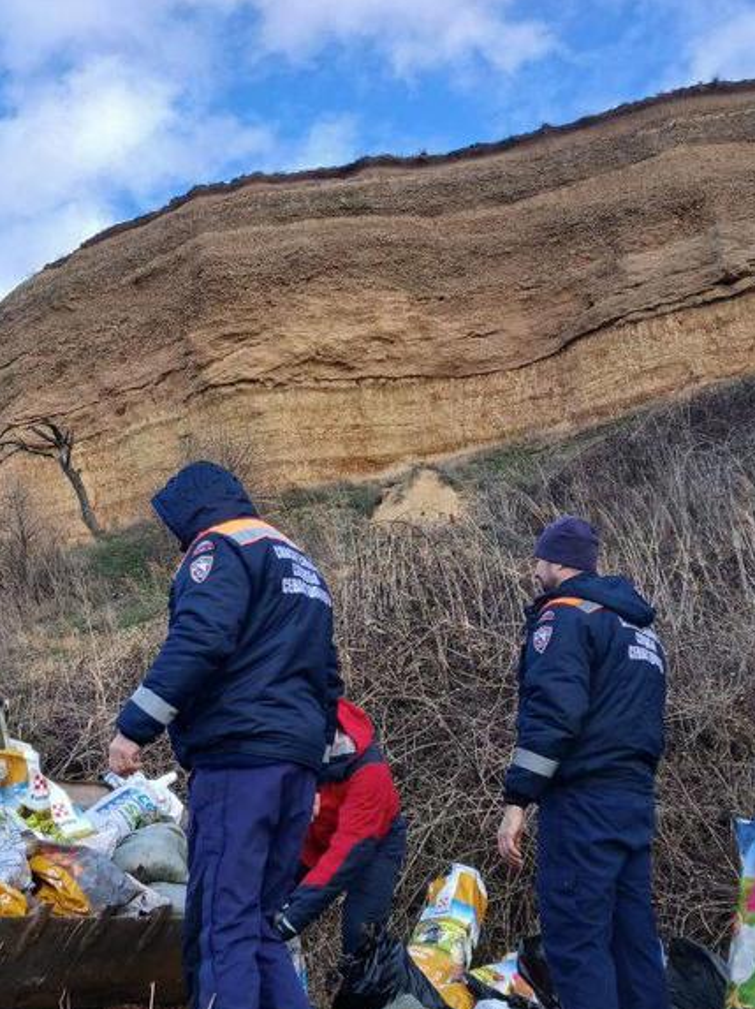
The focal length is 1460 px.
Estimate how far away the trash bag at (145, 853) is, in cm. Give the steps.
Endpoints: (112, 853), (187, 853)
True size ≈ 28.9 cm
Size in pixels = 187 − 112 = 75 px
Distance from the camera = focal length × true size ÷ size in pixels = 1460 × 28.9 ÷ 75 = 562.6 cm
